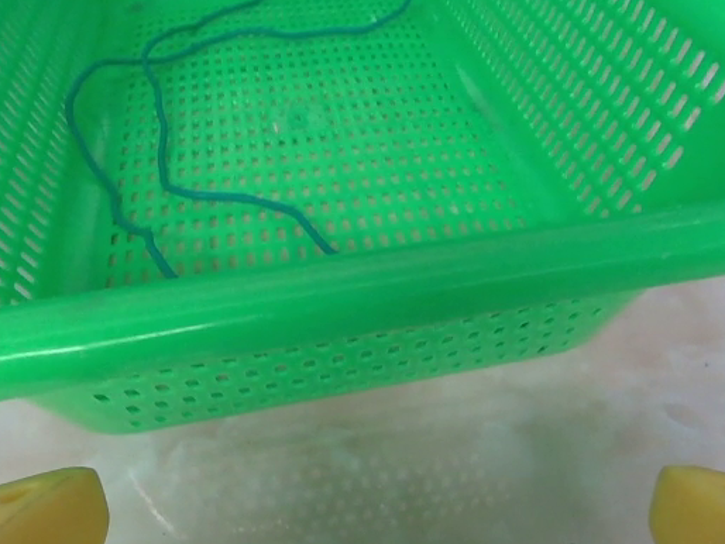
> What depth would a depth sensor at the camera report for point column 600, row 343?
~19.8 centimetres.
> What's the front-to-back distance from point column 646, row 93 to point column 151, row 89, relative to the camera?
~10.7 centimetres.
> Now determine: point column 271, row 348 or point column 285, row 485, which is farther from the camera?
Point column 285, row 485.
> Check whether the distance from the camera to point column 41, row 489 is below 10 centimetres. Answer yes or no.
Yes.
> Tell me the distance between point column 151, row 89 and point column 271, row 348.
~25.0 centimetres.
